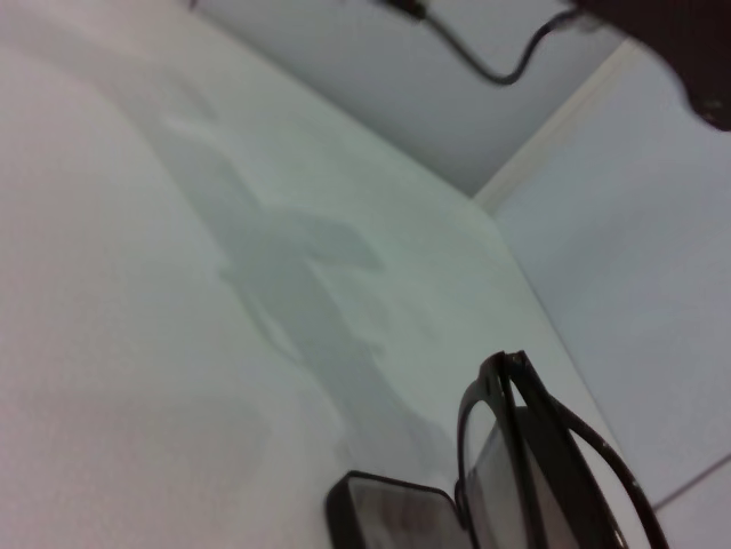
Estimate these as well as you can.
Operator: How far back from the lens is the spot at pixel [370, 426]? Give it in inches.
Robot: Depth: 13.6 in.
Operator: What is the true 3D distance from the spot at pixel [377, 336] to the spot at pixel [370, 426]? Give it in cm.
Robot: I get 7.6 cm.
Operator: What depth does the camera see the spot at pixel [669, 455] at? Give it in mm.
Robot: Around 543 mm.
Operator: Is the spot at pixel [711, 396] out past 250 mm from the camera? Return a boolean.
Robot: True
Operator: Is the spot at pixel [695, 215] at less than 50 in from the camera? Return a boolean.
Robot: True
